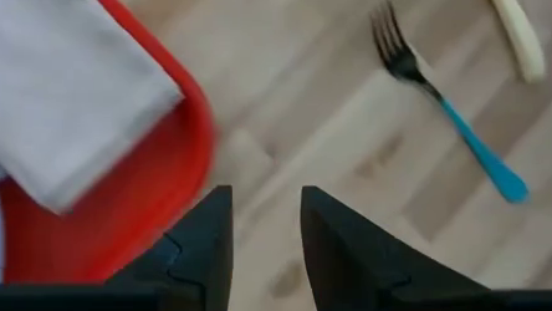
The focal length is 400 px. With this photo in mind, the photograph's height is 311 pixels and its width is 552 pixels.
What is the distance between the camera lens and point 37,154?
0.25 metres

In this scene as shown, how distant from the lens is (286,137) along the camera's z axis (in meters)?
0.31

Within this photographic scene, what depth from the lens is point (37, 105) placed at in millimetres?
252

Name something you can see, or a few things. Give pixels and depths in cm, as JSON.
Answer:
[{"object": "fork", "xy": [479, 149], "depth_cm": 34.9}, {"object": "beige napkin", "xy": [9, 59], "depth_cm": 24.8}]

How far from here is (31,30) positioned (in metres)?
0.25

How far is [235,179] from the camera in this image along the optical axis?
11.86 inches

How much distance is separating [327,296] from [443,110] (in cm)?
29.2

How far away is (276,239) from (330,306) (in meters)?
0.23

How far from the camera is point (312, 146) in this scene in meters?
0.32

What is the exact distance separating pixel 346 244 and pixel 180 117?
230 millimetres

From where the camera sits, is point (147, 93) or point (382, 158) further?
point (382, 158)

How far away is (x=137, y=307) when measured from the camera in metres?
0.04

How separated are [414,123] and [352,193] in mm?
76

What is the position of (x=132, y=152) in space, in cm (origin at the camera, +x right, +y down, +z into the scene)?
(-10.3, -0.2, 28.0)

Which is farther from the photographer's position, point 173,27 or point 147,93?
point 173,27

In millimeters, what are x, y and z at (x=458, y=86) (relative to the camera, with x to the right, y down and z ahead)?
(148, -57, 344)

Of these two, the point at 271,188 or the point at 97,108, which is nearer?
the point at 97,108

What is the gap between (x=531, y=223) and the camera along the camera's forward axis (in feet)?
1.20
